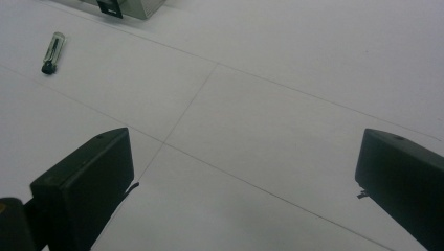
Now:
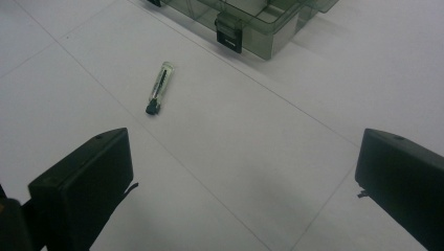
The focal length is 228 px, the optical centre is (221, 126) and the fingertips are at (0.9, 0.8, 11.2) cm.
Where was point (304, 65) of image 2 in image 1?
[174, 19]
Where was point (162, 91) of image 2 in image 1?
[56, 55]
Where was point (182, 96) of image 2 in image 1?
[76, 56]
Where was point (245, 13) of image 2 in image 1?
out of view
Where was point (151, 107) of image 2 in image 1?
[46, 67]
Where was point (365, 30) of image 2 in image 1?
out of view
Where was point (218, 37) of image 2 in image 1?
[101, 8]
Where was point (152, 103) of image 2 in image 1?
[47, 63]
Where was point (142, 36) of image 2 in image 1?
[33, 18]
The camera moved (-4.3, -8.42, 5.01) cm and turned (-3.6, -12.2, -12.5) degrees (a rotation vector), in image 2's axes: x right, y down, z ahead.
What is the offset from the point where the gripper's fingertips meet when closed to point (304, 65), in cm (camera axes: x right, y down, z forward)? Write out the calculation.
Match in image 1: (174, 19)
Lens distortion: small
Without the rotation = (174, 19) rotated by (3.6, 12.2, 12.5) degrees = (248, 0)
Parallax in y = 0 - 65 = -65 px
Pixels from centre = 0 - 126 = -126 px
Depth = (focal length · move down - pixels from centre · move ahead) / parallax = (228 · (-8.42) - (-126) · 5.01) / (-65) = (-1919.76 - (-631.26)) / (-65) = -1288.5 / (-65) = 19.8 cm
Right of the camera = (x - centre x) · depth / focal length = (304 - 221) · 19.8 / 228 = 7.2 cm
Down from the camera = (y - centre y) · depth / focal length = (65 - 126) · 19.8 / 228 = -5.3 cm
From the fingertips = (right, down, depth) - fingertips = (7.2, -5.3, 19.8) - (0.9, 0.8, 11.2) = (6.3, -6.1, 8.6) cm
Between the fingers? no
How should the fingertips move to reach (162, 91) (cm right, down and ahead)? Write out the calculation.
Match in image 1: (56, 55)
Lens distortion: small
Without the rotation = (56, 55) rotated by (3.6, 12.2, 12.5) degrees = (136, 21)
Parallax in y = 21 - 91 = -70 px
Pixels from centre = 21 - 126 = -105 px
Depth = (focal length · move down - pixels from centre · move ahead) / parallax = (228 · (-8.42) - (-105) · 5.01) / (-70) = (-1919.76 - (-526.05)) / (-70) = -1393.71 / (-70) = 19.9 cm
Right of the camera = (x - centre x) · depth / focal length = (162 - 221) · 19.9 / 228 = -5.1 cm
Down from the camera = (y - centre y) · depth / focal length = (91 - 126) · 19.9 / 228 = -3.1 cm
From the fingertips = (right, down, depth) - fingertips = (-5.1, -3.1, 19.9) - (0.9, 0.8, 11.2) = (-6.0, -3.9, 8.7) cm
Between the fingers? no
